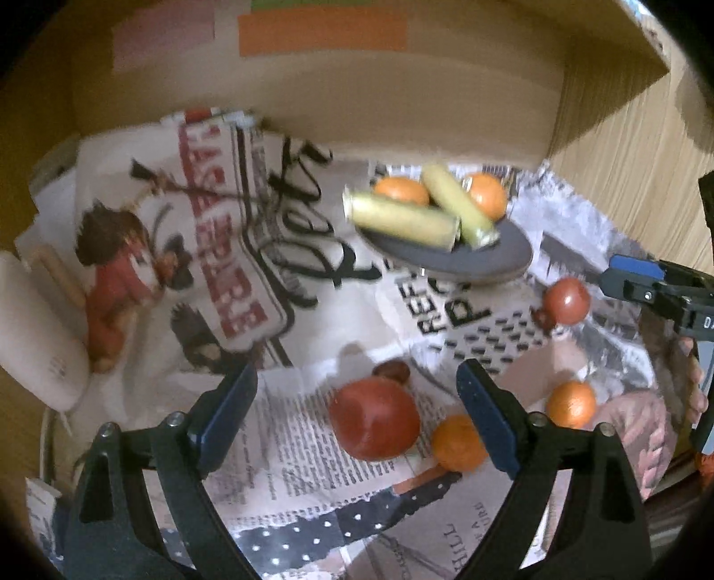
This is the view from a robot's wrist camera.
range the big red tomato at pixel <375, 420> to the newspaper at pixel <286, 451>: 5.9 cm
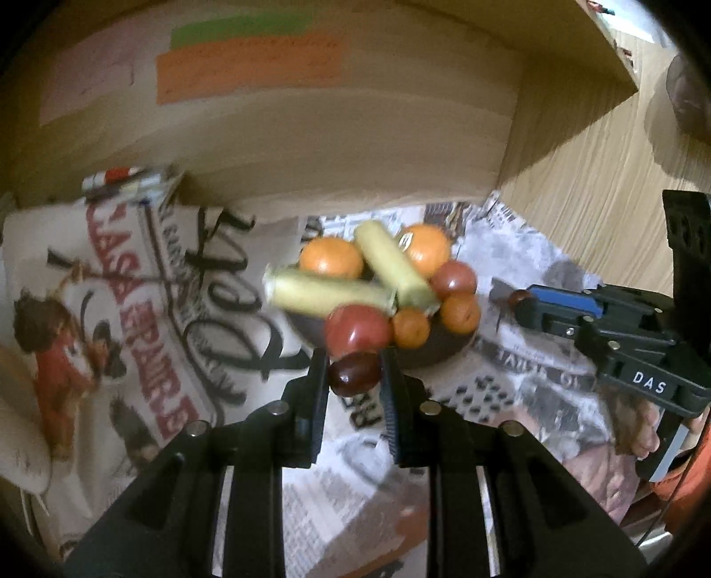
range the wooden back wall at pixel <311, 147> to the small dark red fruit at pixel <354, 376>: 27.8 cm
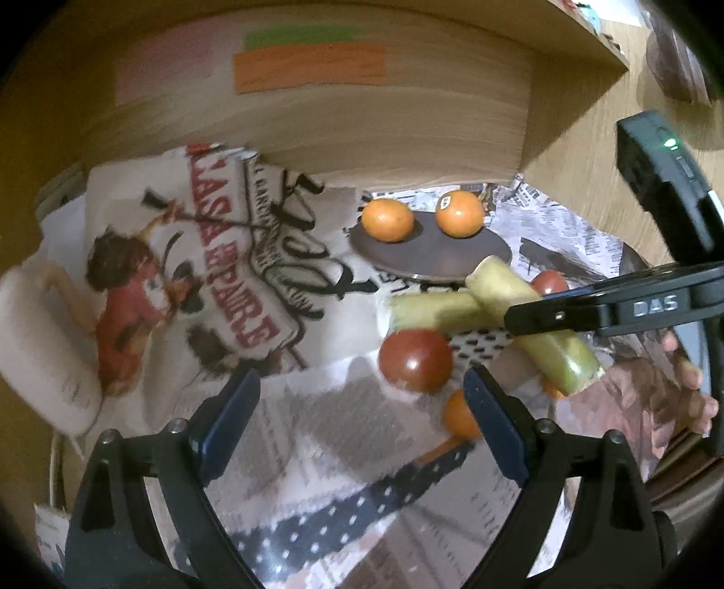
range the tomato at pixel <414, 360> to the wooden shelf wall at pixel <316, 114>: 33.7 cm
